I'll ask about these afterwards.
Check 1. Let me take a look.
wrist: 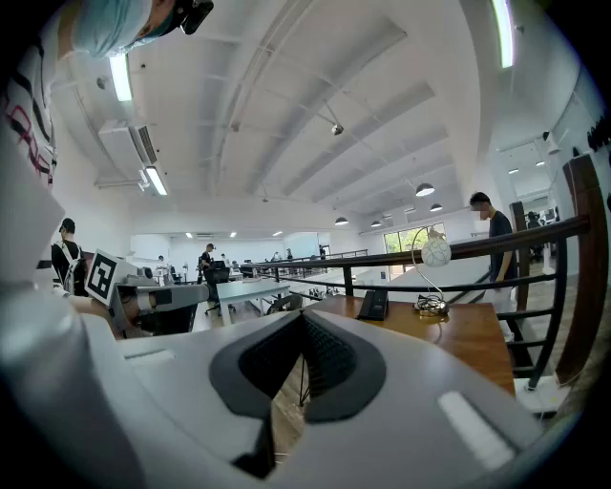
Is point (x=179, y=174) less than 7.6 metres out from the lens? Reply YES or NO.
YES
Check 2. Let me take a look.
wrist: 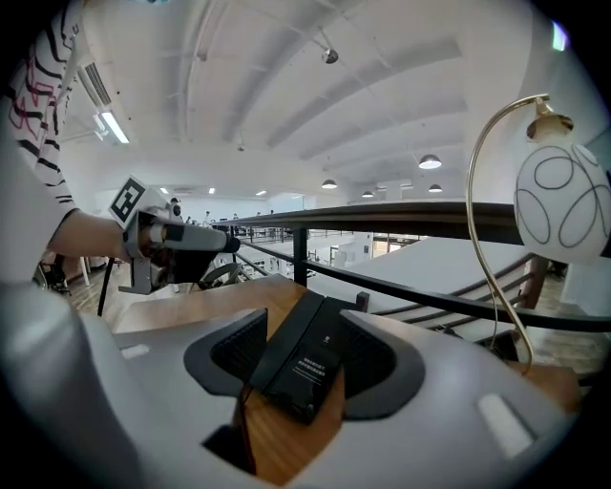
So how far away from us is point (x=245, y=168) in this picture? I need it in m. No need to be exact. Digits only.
4.4
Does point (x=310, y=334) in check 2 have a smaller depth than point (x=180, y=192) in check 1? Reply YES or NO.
YES
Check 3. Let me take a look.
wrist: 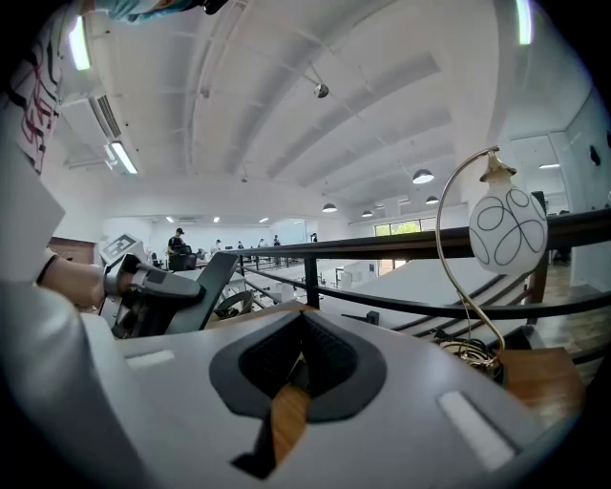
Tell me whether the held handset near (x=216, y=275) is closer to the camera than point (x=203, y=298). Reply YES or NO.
NO
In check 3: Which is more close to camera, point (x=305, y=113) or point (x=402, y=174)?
point (x=305, y=113)
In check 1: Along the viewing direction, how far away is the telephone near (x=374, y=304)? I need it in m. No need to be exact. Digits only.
0.7
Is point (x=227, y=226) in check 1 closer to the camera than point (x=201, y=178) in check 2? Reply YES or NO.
NO
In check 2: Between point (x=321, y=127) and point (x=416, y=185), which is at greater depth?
point (x=416, y=185)
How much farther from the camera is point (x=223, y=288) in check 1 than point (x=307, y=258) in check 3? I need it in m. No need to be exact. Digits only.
1.1
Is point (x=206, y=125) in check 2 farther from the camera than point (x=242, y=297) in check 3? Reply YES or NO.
YES
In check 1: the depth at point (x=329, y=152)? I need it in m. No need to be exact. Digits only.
3.8
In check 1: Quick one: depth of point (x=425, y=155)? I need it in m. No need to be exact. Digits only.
3.3
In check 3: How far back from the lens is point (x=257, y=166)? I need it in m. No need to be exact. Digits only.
4.4
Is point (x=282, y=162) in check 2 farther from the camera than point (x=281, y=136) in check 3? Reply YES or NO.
YES
